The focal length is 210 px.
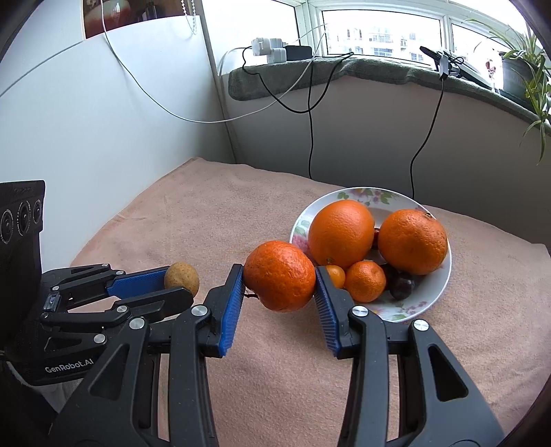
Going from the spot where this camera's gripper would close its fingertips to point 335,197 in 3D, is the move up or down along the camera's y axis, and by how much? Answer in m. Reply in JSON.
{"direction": "up", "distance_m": 0.061}

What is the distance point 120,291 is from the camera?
0.390 feet

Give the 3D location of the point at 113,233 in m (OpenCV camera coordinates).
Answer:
(-0.315, 0.032, 0.318)

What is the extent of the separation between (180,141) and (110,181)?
0.198 m

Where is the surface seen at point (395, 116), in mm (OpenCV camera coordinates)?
(217, -186, 312)

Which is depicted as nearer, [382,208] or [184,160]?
[382,208]

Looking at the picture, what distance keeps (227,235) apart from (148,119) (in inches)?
12.65

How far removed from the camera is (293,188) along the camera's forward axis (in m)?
0.330

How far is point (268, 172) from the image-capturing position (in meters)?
0.380

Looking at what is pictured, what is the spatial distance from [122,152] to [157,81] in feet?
0.566

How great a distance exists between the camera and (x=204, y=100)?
1.530ft

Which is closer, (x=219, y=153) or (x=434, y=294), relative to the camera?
(x=434, y=294)

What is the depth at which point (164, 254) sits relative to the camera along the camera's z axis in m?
0.266

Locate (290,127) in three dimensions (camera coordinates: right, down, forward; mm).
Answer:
(31, -204, 450)

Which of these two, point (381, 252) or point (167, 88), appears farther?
point (167, 88)

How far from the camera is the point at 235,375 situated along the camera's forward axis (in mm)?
144

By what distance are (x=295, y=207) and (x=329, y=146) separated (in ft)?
0.676

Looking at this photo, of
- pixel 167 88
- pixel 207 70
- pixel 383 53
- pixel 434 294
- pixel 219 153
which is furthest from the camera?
pixel 383 53

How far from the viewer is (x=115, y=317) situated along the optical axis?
0.251 ft

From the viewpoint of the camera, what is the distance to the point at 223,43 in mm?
420

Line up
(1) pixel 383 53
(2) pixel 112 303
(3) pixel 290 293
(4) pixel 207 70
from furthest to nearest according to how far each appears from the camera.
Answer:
1. (1) pixel 383 53
2. (4) pixel 207 70
3. (2) pixel 112 303
4. (3) pixel 290 293

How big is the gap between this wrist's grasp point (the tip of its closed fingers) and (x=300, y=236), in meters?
0.099

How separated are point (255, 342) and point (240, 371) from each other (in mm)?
32

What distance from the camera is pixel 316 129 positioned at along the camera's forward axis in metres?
0.418

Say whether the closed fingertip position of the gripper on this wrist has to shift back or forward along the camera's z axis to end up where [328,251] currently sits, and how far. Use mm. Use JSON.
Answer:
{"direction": "forward", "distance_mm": 49}

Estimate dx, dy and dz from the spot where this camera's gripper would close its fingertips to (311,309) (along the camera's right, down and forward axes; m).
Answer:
(0.032, 0.052, 0.059)

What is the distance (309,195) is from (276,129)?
243 millimetres
